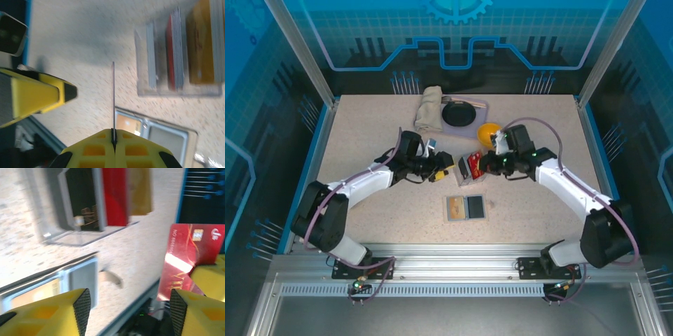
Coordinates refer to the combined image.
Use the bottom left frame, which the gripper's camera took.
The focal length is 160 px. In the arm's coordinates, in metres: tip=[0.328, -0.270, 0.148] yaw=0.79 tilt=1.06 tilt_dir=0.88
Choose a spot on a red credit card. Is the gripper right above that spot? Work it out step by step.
Red credit card: at (192, 257)
Spot straight below the gripper: (14, 248)
Offset right in the image ~ 0.078 m
Offset up in the image ~ -0.005 m
Image right, in the arm's axes = (cos(yaw), sin(yaw)) = (cos(0.79), sin(0.79)) = (0.704, 0.710)
Image up, in the arm's axes = (-sin(yaw), cos(yaw)) = (-0.710, 0.704)
Move = offset right * image right + offset up * image up = 0.078 * (0.704, 0.710) + (-0.005) * (-0.710, 0.704) = (0.058, 0.052) m
Goal = tip + move = (0.328, -0.270) + (0.058, 0.052) = (0.386, -0.218) m
Distance to move = sqrt(0.058**2 + 0.052**2) = 0.078 m
Lined up (within 0.02 m)? 0.078 >= 0.02, so no
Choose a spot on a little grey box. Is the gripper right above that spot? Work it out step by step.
Little grey box: at (80, 191)
Spot straight below the gripper: (14, 248)
Offset right in the image ~ 0.057 m
Offset up in the image ~ 0.052 m
Image right, in the arm's axes = (cos(yaw), sin(yaw)) = (cos(0.79), sin(0.79)) = (0.704, 0.710)
Image up, in the arm's axes = (-sin(yaw), cos(yaw)) = (-0.710, 0.704)
Move = offset right * image right + offset up * image up = 0.057 * (0.704, 0.710) + 0.052 * (-0.710, 0.704) = (0.003, 0.077) m
Goal = tip + move = (0.328, -0.270) + (0.003, 0.077) = (0.331, -0.193) m
Distance to move = sqrt(0.003**2 + 0.077**2) = 0.077 m
Lined up (within 0.02 m)? 0.077 >= 0.02, so no
